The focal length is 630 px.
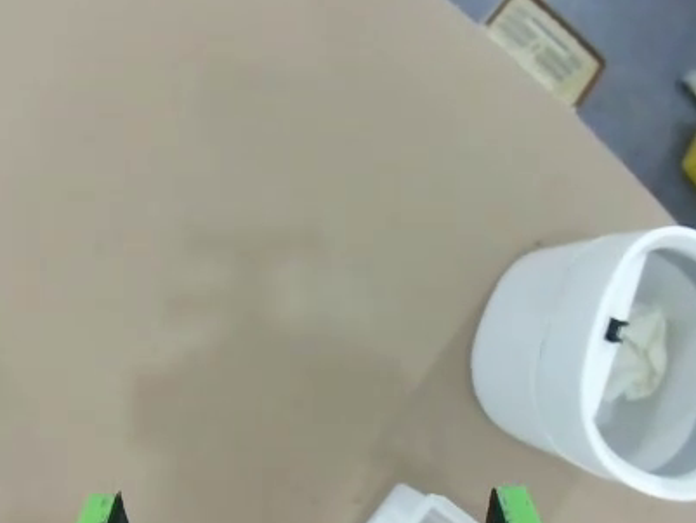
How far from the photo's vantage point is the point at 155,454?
35.9cm

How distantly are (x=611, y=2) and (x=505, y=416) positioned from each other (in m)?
1.54

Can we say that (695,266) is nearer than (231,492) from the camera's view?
Yes

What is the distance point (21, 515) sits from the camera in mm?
339

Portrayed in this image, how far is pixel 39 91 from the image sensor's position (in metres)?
0.36

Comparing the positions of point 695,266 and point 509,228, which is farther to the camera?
point 509,228

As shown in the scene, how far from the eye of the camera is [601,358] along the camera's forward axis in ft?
0.92

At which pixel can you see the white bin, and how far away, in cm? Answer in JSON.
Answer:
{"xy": [545, 376], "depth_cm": 31.3}

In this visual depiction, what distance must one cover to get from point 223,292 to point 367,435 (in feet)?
0.41

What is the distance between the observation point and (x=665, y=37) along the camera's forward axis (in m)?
1.55

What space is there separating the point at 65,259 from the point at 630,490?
1.403 ft

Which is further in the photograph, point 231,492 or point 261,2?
point 261,2

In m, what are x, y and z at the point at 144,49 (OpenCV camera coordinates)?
(-0.127, -0.138, 0.375)

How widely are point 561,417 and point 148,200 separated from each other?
0.27m

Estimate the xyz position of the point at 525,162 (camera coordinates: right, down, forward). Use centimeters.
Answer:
(12.1, -6.9, 42.0)

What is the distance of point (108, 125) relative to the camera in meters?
0.37

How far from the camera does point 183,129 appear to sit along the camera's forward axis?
37.7 cm

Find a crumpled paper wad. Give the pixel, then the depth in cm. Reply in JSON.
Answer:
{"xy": [643, 355], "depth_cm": 38.6}

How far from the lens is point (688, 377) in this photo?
1.176 ft
